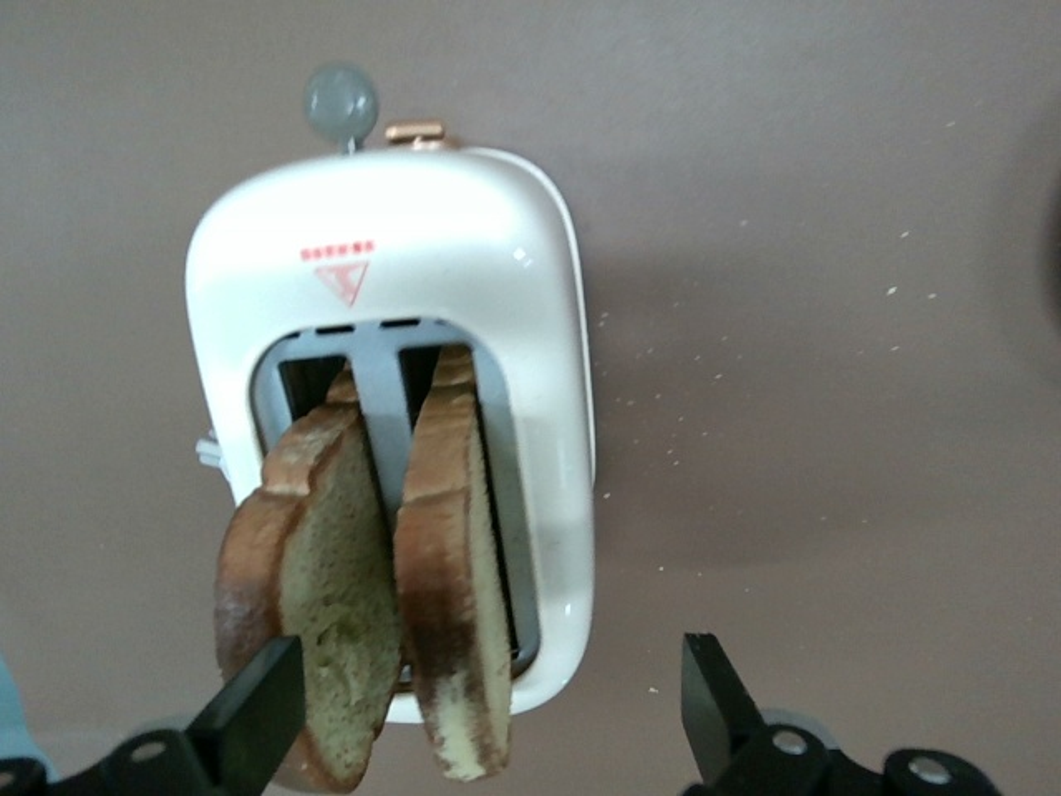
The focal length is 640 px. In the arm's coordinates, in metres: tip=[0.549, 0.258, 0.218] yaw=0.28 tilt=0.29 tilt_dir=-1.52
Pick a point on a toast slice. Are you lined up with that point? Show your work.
Toast slice: pixel (451, 596)
Going straight down, the gripper lands at: (518, 513)
Offset right in the picture ≈ -0.010 m
Offset up in the picture ≈ 0.016 m (as if seen from straight overhead; perspective puts the point's pixel below the landing spot)
Picture right, in the arm's axes = (cos(yaw), sin(yaw)) = (cos(0.28), sin(0.28)) = (0.961, 0.276)
Picture up, in the arm's axes = (-sin(yaw), cos(yaw)) = (-0.276, 0.961)
Move = offset right × picture right + offset up × picture up = -0.010 × (0.961, 0.276) + 0.016 × (-0.276, 0.961) = (-0.014, 0.013) m
New position = tip + move = (0.549, 0.258) + (-0.014, 0.013) = (0.535, 0.271) m
Length of the move = √((-0.014)² + 0.013²) = 0.019 m
Lined up (within 0.02 m)? 0.019 < 0.02, so yes
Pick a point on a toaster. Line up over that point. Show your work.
Toaster: pixel (362, 257)
Going straight down, the gripper lands at: (518, 513)
Offset right in the picture ≈ -0.046 m
Offset up in the picture ≈ 0.089 m
Picture right, in the arm's axes = (cos(yaw), sin(yaw)) = (cos(0.28), sin(0.28)) = (0.961, 0.276)
Picture up, in the arm's axes = (-sin(yaw), cos(yaw)) = (-0.276, 0.961)
Move = offset right × picture right + offset up × picture up = -0.046 × (0.961, 0.276) + 0.089 × (-0.276, 0.961) = (-0.069, 0.073) m
New position = tip + move = (0.549, 0.258) + (-0.069, 0.073) = (0.480, 0.331) m
Length of the move = √((-0.069)² + 0.073²) = 0.100 m
Already lined up (within 0.02 m)? 0.100 ≥ 0.02, so no
